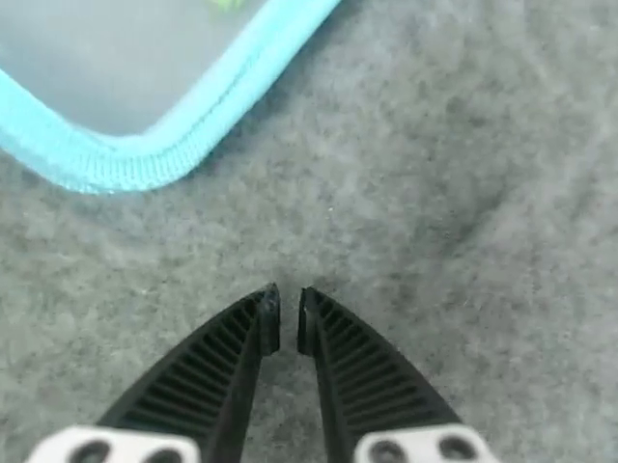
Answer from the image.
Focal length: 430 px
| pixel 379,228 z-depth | 5.3 in |
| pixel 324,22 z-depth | 5.2 in |
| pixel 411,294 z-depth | 5.4 in |
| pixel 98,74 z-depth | 4.5 in |
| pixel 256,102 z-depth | 5.0 in |
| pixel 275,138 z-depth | 5.0 in |
